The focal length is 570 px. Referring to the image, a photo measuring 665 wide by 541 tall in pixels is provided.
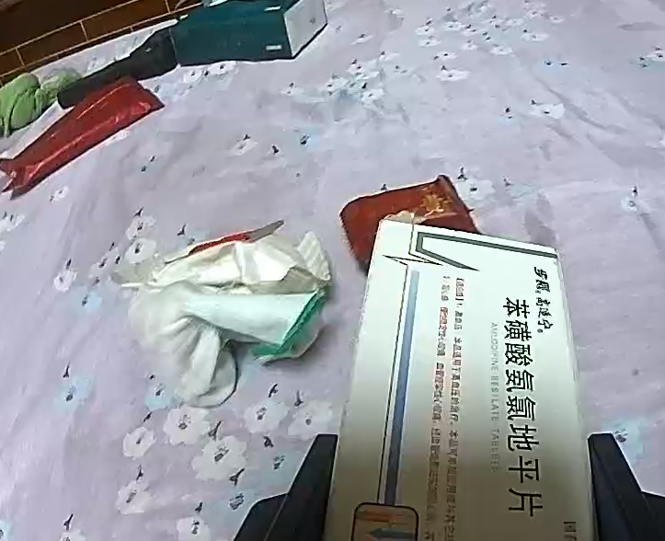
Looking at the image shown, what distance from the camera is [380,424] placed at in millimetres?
108

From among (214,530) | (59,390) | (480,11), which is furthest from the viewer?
(480,11)

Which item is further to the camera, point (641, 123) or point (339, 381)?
point (641, 123)

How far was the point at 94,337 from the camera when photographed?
32.3 cm

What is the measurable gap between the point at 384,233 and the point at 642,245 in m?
0.199

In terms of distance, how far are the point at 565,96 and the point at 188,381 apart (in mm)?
338

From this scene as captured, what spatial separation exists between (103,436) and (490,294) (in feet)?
0.745

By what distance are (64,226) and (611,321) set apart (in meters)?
0.395

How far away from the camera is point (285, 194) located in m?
0.373

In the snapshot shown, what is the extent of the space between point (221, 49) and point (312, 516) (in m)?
0.545

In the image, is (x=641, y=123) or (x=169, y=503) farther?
(x=641, y=123)

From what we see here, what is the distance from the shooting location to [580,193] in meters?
0.314

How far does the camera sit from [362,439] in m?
0.106

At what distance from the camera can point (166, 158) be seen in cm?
44.7

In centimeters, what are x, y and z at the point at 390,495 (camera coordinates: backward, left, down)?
(-9.7, -0.9, 4.1)

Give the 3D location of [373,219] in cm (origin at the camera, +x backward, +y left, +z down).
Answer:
(-29.9, -2.2, -2.7)

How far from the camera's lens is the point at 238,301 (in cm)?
23.6

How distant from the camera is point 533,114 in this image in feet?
1.257

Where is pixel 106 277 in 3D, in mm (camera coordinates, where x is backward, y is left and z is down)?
(-358, 153, 3)

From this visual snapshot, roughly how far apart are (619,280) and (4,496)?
0.355 metres

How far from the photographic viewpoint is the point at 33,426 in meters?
0.287

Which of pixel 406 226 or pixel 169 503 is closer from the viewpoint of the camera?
pixel 406 226

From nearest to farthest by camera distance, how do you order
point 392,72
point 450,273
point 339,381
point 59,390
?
point 450,273
point 339,381
point 59,390
point 392,72
